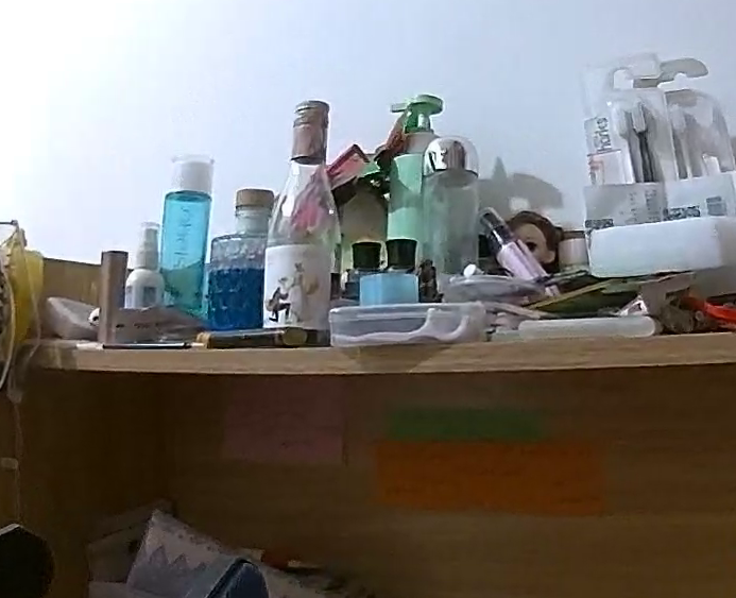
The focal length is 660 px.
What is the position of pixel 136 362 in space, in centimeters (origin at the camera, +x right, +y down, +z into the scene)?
(-16.7, 4.0, 44.7)

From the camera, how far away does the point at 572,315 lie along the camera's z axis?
1.118ft

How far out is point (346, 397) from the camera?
61.2 cm

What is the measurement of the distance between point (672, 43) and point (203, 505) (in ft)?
2.181

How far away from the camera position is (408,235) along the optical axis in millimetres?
509

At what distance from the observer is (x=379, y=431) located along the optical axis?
0.595 meters

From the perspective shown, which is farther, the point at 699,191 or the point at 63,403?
the point at 63,403

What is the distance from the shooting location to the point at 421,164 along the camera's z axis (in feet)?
1.687

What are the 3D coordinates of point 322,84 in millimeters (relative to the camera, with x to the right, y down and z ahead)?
(-57, -227, 674)

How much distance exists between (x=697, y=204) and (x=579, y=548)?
30.3 cm

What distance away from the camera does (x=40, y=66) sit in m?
0.924

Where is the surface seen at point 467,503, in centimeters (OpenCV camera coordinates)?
(8.5, 18.0, 55.4)

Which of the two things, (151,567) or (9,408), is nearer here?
(151,567)

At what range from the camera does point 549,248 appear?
482mm

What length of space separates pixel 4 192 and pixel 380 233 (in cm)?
71.6

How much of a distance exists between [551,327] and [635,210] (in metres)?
0.182

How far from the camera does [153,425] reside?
696 mm

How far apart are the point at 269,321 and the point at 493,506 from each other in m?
0.263

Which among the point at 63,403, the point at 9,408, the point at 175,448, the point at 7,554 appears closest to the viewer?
the point at 7,554

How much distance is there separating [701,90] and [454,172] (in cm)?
21.5

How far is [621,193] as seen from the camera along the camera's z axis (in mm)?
460

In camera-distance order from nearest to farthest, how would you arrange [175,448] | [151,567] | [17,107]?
1. [151,567]
2. [175,448]
3. [17,107]
